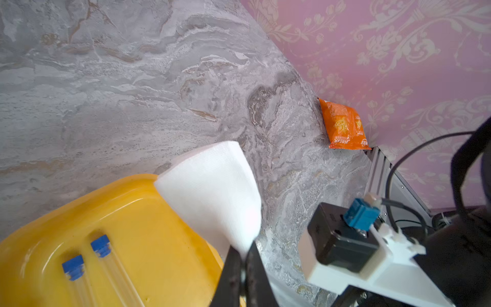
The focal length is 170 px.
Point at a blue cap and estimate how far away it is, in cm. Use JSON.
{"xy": [99, 244], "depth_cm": 19.3}
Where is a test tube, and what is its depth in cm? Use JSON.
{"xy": [74, 266], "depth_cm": 18.1}
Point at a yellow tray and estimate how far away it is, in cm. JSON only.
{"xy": [173, 264], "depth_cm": 22.5}
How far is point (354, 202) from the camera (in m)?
0.11
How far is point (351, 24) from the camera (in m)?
0.43
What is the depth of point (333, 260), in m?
0.11
